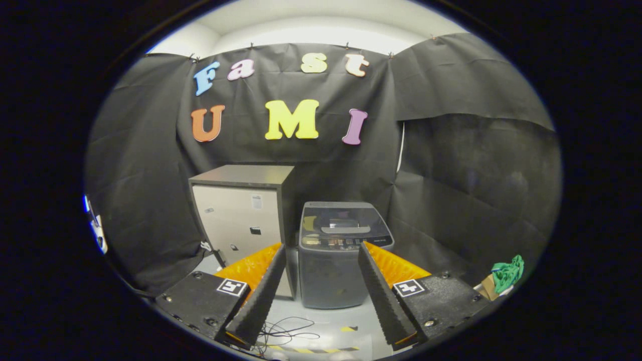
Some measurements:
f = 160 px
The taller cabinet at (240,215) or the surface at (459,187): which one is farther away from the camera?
the surface at (459,187)

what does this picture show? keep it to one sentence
a fisheye view past two orange and black gripper fingers, showing a cabinet and a washing machine in front of black fabric with colourful letters on it.

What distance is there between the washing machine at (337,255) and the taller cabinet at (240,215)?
38.4 centimetres

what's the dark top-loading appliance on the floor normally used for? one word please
laundry

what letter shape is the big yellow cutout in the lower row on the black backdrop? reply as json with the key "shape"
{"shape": "letter M"}

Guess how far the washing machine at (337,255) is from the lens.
52.0 centimetres

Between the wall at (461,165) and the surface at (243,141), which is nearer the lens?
the wall at (461,165)

